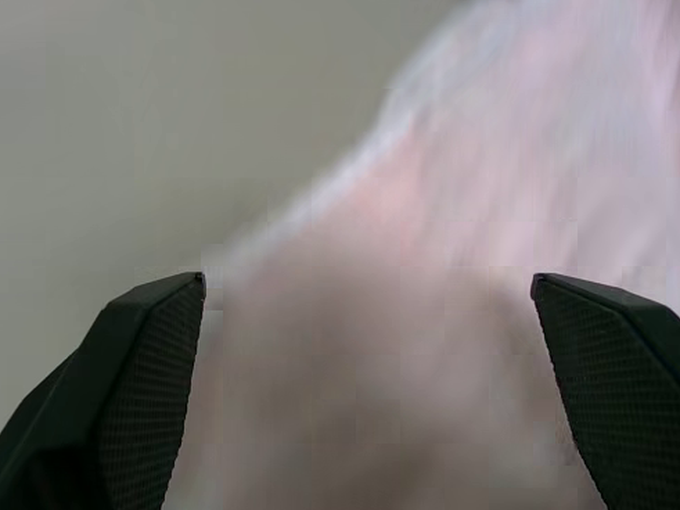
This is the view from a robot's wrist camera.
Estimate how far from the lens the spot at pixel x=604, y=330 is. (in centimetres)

Roughly 8.2 cm from the viewpoint.

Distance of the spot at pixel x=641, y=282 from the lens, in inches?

Looks like 5.0 in.

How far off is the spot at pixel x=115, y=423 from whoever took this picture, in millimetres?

The spot at pixel x=115, y=423 sits about 62 mm away.

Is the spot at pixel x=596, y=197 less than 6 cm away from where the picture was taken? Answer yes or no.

No

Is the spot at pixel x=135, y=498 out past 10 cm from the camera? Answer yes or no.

No

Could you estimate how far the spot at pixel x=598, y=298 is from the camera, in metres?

0.085 m or so.

